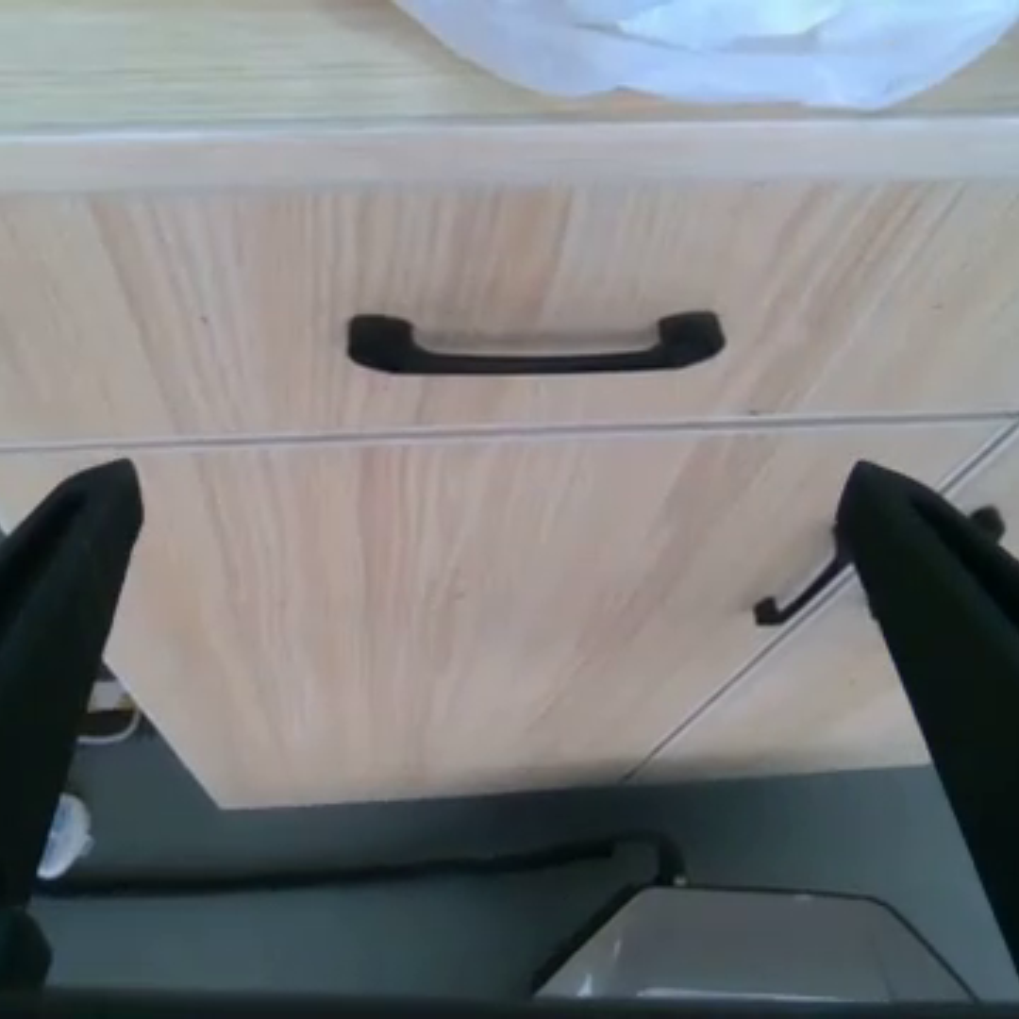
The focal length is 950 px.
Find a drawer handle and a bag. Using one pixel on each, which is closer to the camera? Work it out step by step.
Drawer handle: pixel (389, 352), depth ≈ 30.9 cm
Bag: pixel (847, 55), depth ≈ 23.0 cm
Comparison: 23.0 < 30.9
Answer: bag
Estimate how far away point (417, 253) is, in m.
0.285
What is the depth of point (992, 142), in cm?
26.1
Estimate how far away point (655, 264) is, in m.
0.297
